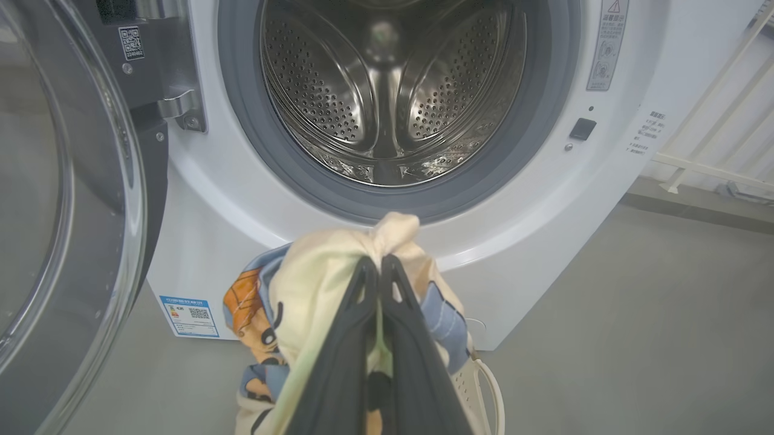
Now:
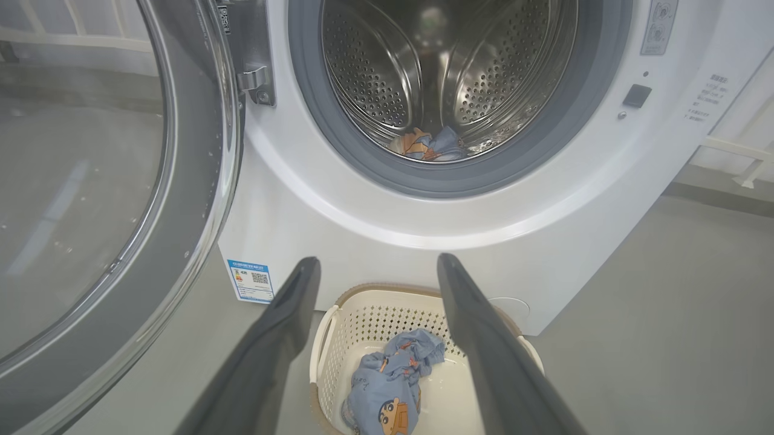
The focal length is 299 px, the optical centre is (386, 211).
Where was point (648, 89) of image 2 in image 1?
[593, 123]
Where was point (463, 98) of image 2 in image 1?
[416, 113]
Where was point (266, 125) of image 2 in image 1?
[196, 152]
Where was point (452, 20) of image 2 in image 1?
[403, 35]
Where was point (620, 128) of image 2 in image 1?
[567, 159]
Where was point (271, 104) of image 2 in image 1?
[201, 129]
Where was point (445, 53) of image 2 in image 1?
[397, 68]
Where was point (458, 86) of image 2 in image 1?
[411, 102]
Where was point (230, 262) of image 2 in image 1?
[163, 298]
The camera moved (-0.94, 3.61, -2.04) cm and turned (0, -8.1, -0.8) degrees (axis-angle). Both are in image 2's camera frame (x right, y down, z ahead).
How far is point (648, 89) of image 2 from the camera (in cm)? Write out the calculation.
Same point in image 1: (593, 123)
Lens distortion: too large to triangulate
Depth by eye ≈ 29.6 cm
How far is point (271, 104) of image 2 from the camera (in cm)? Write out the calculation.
Same point in image 1: (201, 129)
Lens distortion: small
Without the rotation = (201, 129) rotated by (0, 8.1, 0.8) degrees = (256, 133)
Disparity in y = 133 − 104 = 29 px
Pixels from centre = 133 − 211 = -78 px
Depth = (focal length × move down − pixels from centre × move ahead) / disparity = (299 × 3.61 − (-78) × (-2.04)) / 29 = (1079.39 − 159.12) / 29 = 920.27 / 29 = 31.7 cm
